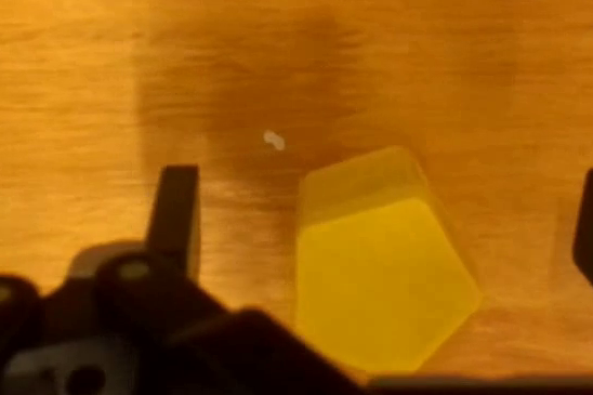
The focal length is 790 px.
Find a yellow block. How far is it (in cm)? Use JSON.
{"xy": [383, 282], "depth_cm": 14.2}
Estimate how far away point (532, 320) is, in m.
0.189
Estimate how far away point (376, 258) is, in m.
0.141
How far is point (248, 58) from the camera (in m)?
0.183
